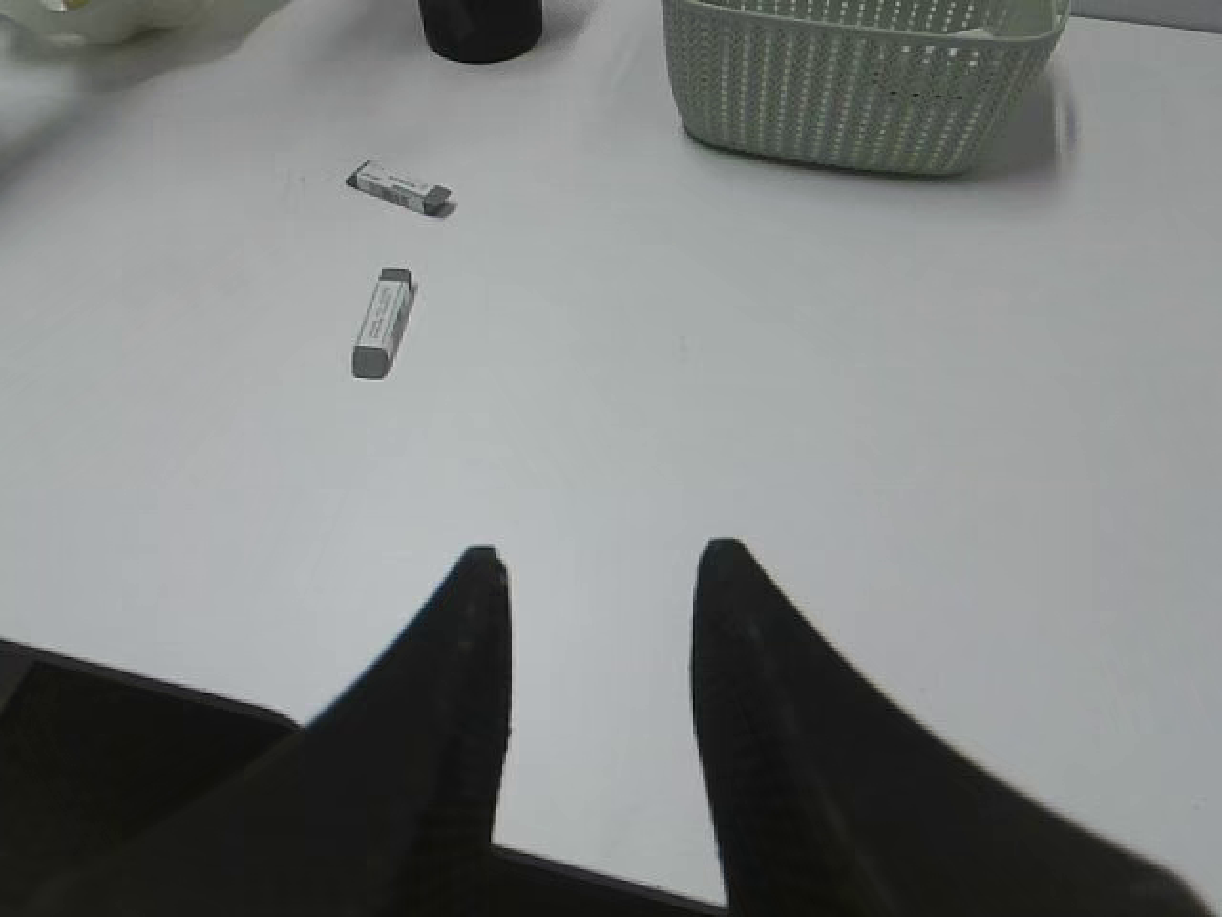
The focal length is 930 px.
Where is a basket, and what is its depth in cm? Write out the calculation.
Position in the image: (860, 86)
Edges: (673, 87), (1028, 87)
Size in the image = 1028 - 673 = 355 px
Real size ≈ 17.8 cm
Depth = focal length * real size / size in the image = 930 * 17.8 / 355 = 46.6 cm
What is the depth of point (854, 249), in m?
0.48
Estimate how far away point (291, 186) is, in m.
0.52
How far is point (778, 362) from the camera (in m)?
0.43
